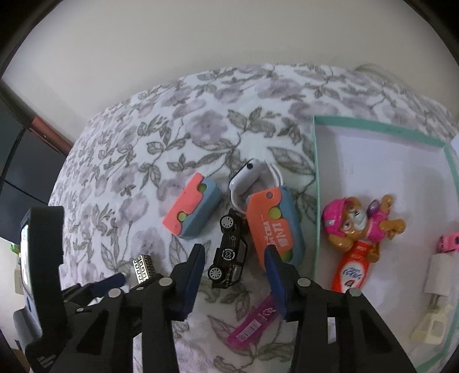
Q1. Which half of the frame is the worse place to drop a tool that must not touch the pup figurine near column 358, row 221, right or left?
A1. Right.

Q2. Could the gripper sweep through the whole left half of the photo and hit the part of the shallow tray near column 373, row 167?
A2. No.

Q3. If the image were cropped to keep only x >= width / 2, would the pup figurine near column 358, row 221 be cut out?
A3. No.

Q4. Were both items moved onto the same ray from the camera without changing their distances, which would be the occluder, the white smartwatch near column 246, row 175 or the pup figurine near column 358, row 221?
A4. The pup figurine.

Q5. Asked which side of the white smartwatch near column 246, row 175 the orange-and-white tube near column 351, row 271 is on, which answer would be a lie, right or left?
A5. Left.

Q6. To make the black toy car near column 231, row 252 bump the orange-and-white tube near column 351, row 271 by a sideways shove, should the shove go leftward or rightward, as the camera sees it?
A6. Rightward.

